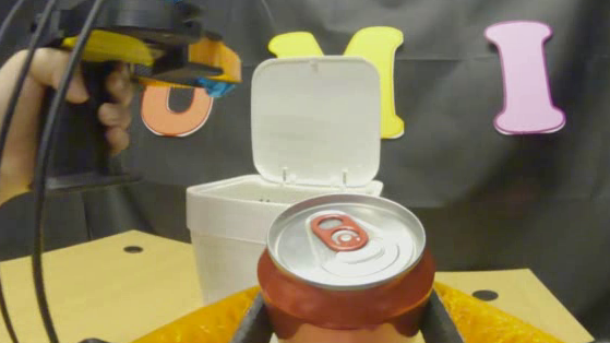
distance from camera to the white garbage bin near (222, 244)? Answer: about 34.8 cm
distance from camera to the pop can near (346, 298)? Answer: about 10.6 cm
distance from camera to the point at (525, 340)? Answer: about 8.4 cm
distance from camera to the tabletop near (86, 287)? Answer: about 59.9 cm
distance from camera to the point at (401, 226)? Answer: about 12.6 cm
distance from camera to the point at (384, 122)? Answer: about 79.6 cm
